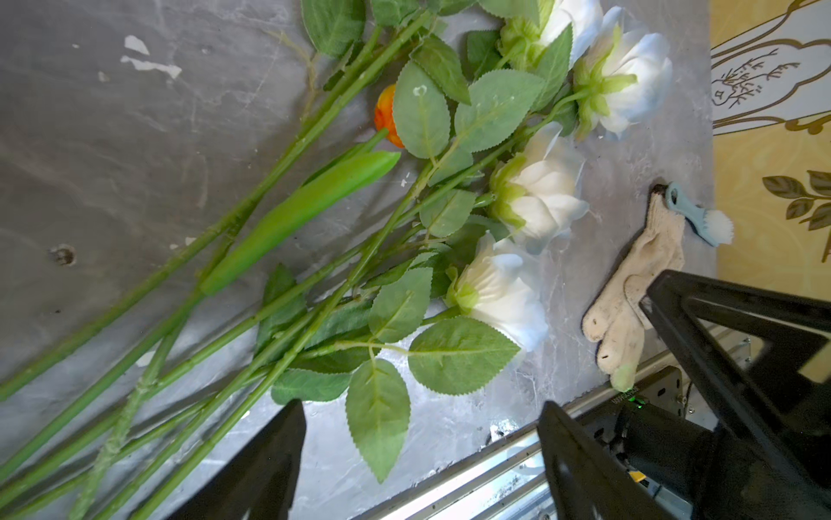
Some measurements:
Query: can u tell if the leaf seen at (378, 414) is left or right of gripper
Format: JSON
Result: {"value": "left"}
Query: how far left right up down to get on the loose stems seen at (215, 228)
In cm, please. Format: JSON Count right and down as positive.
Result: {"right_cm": -10.4, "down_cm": -3.1}
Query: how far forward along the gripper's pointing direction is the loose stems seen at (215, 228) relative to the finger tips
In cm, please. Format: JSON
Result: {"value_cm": 7.7}
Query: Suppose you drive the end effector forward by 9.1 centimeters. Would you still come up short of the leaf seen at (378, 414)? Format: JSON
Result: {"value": false}
